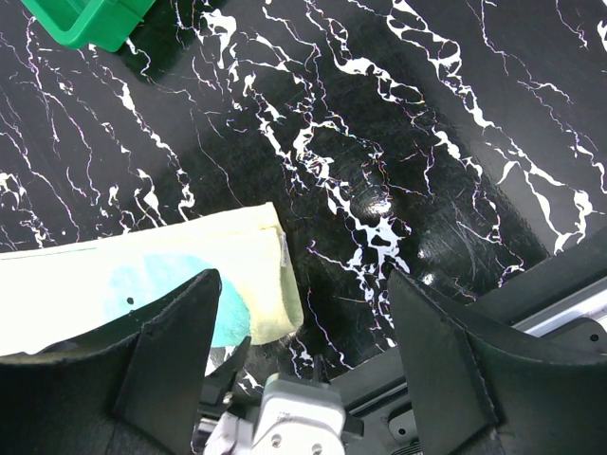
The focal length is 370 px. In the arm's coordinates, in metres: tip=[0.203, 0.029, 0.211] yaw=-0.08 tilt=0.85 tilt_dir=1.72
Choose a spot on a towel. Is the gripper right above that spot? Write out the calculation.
Towel: pixel (60, 291)
Going straight down, the gripper lands at: (360, 242)
Error right in the image ≈ -0.344 m
Error up in the image ≈ -0.060 m
Image right, in the arm's axes = (cos(yaw), sin(yaw)) = (cos(-0.08), sin(-0.08)) = (0.997, -0.080)
Image up, in the arm's axes = (-sin(yaw), cos(yaw)) = (0.080, 0.997)
Move = error right · image right + error up · image up = -0.344 · (0.997, -0.080) + (-0.060) · (0.080, 0.997) = (-0.348, -0.032) m
Goal = tip + move = (0.203, 0.029) + (-0.348, -0.032) = (-0.145, -0.003) m
Distance to move = √((-0.348)² + (-0.032)²) = 0.349 m
Lined up (within 0.02 m)? 0.349 ≥ 0.02, so no
